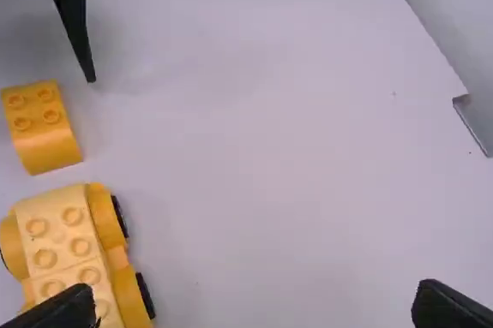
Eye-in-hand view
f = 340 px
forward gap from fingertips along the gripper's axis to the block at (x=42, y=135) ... 0.121 metres.
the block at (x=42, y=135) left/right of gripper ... Left.
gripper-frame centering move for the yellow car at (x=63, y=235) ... 0.095 metres to the left and 0.024 metres down.
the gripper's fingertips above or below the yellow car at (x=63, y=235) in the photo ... Below.
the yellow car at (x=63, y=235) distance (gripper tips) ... 0.117 metres.
